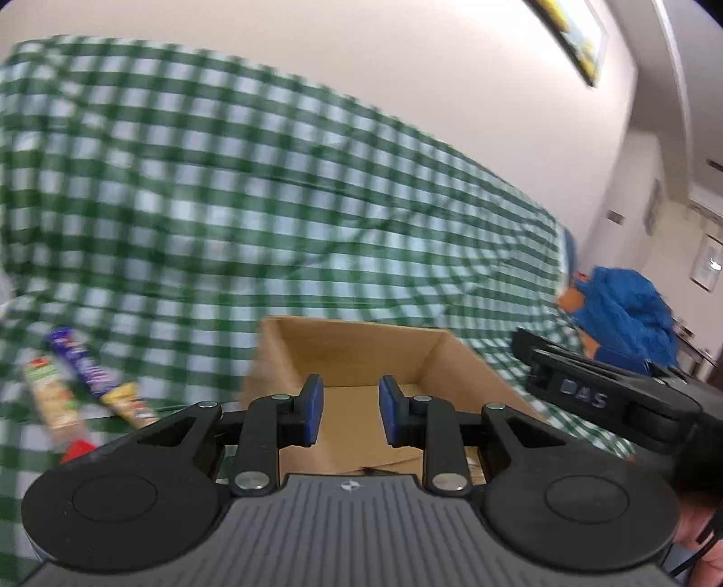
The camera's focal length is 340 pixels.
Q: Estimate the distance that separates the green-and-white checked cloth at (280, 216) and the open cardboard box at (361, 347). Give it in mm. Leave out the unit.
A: 289
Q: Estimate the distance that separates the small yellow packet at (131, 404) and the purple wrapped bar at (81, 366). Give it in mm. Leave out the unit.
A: 90
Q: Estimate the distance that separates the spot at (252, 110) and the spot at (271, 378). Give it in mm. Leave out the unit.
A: 451
